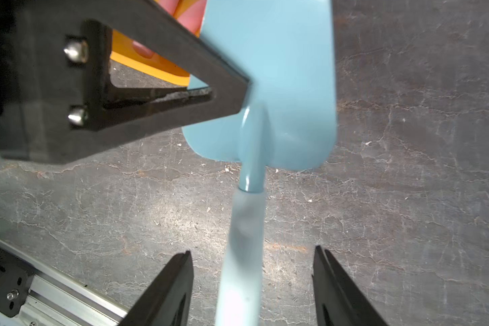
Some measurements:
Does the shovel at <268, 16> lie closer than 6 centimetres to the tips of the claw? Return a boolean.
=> False
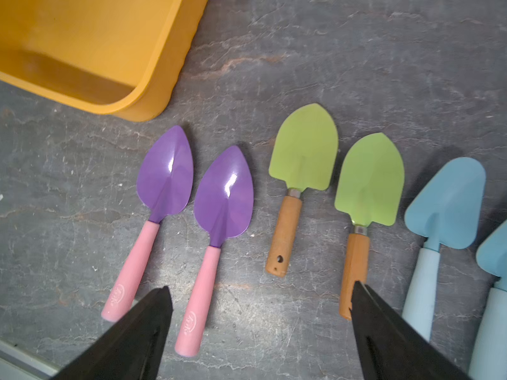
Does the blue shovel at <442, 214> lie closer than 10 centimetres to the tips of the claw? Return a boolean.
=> False
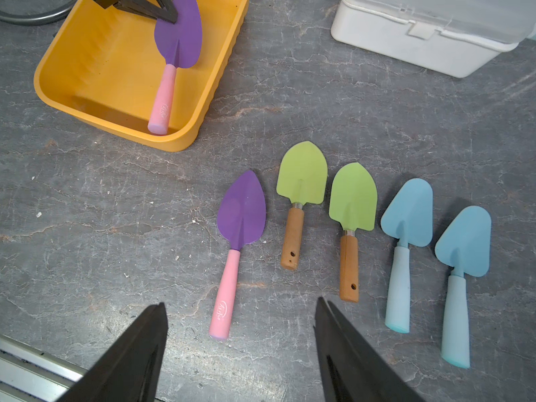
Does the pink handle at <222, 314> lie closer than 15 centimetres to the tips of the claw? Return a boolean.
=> False
